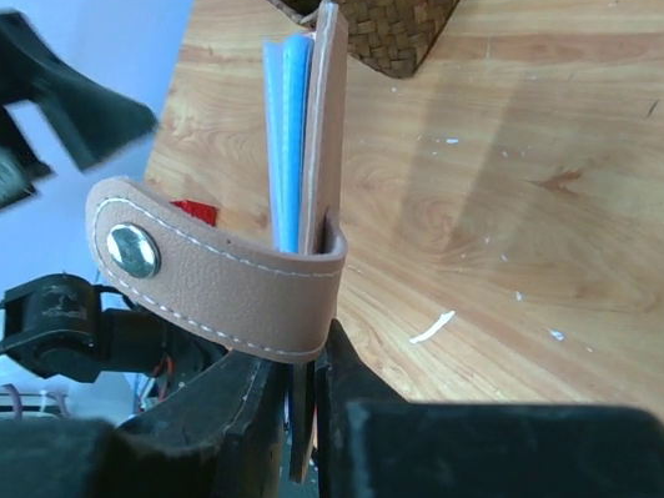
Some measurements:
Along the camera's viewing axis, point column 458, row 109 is 0.308m out.
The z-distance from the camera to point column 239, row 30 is 0.568m.
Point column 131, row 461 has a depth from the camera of 0.041m.
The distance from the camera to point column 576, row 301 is 0.234m.
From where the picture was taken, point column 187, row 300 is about 0.088m away.
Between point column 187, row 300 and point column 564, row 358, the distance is 0.196m.
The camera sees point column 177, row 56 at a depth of 0.706m.
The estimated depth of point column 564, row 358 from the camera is 0.233m.
